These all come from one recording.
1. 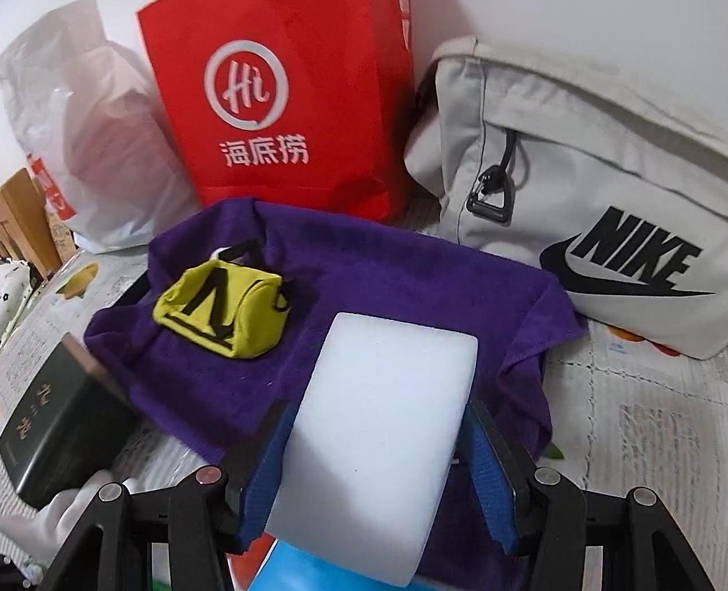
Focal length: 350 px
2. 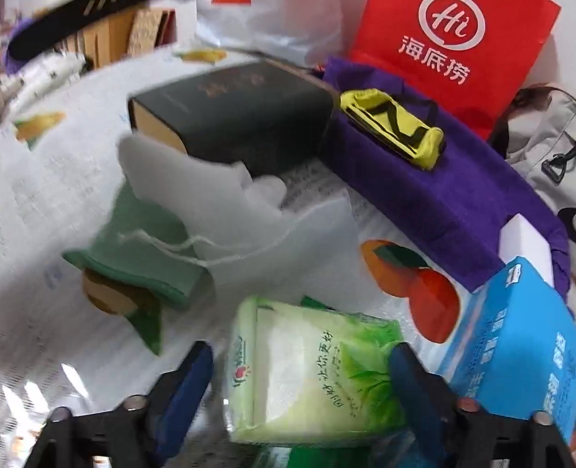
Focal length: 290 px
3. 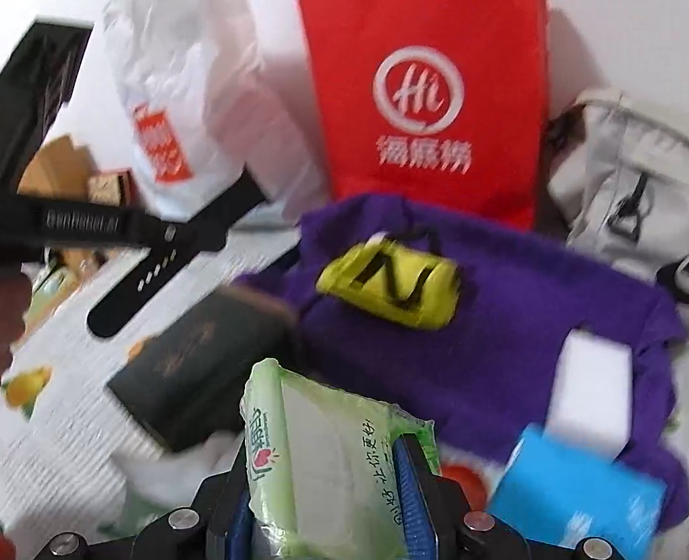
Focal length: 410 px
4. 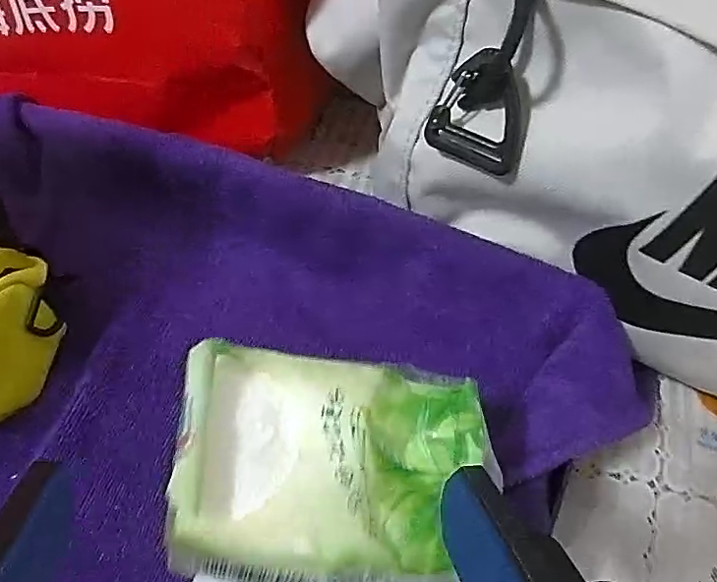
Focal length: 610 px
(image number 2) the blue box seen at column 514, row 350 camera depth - 8.9 centimeters
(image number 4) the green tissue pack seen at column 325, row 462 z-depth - 13.5 centimeters
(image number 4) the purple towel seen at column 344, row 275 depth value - 23.0 centimeters
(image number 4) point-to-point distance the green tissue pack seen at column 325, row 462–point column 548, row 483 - 6.8 centimeters
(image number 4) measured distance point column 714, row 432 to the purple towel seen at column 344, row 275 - 16.2 centimeters
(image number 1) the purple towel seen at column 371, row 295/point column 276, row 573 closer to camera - Point column 276, row 573
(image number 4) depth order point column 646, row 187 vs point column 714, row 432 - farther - Point column 714, row 432
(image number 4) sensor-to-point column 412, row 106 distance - 20.7 centimeters
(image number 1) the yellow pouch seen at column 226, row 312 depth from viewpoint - 25.3 centimeters
